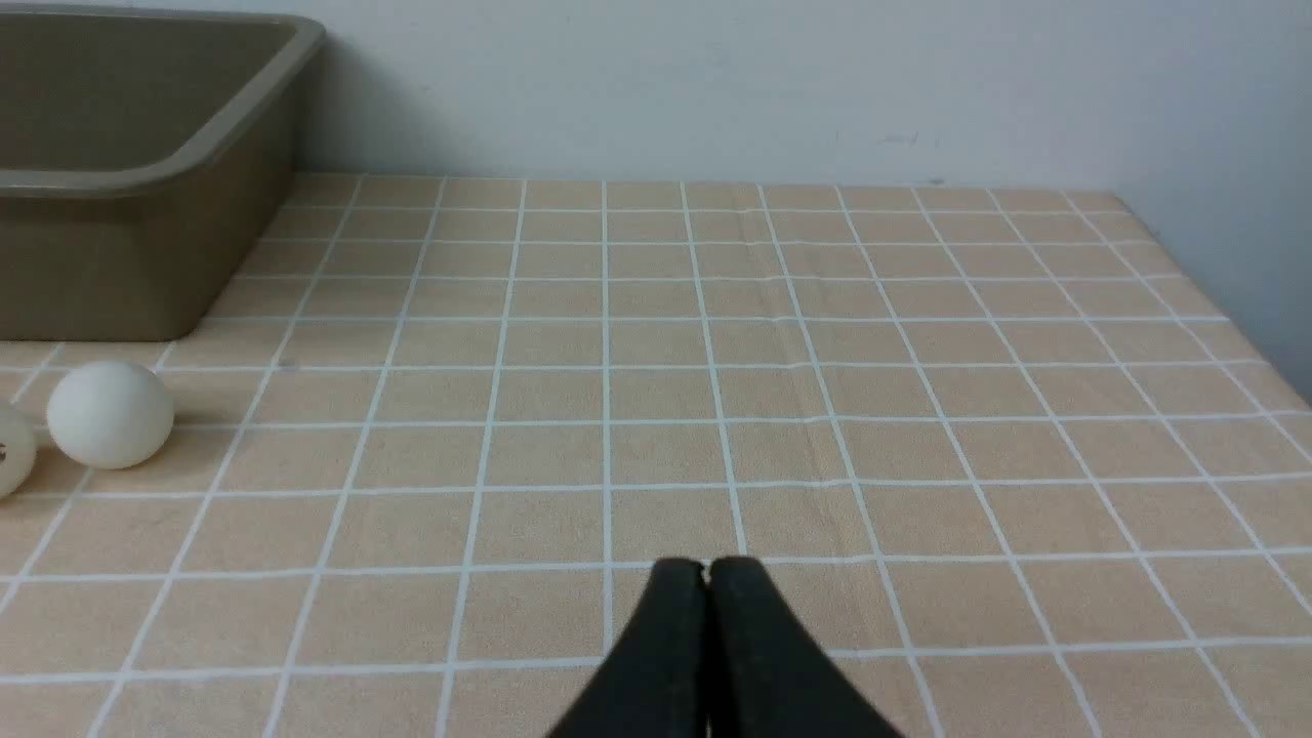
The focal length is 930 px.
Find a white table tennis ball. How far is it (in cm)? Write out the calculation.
Location: (111, 401)
Edges: (110, 361), (110, 468)
Size in the image = 468 - 361 = 107 px
True size: about 3.9 cm
Depth = focal length * true size / size in the image = 930 * 3.9 / 107 = 33.9 cm
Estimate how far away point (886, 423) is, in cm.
39.2
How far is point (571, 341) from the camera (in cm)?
43.1
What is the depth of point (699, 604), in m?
0.100
